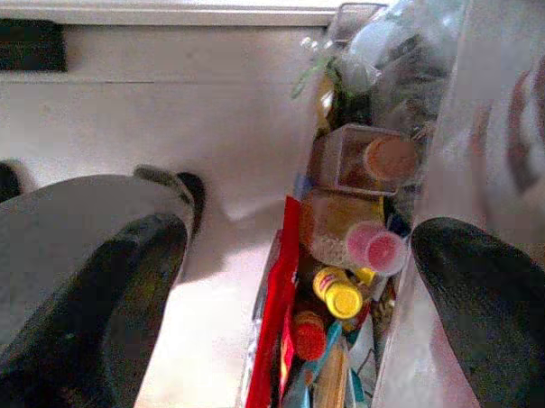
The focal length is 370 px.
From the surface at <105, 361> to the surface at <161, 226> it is 3 cm.
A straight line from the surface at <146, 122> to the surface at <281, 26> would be 28 cm long.
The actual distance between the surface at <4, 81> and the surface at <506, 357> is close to 72 cm.
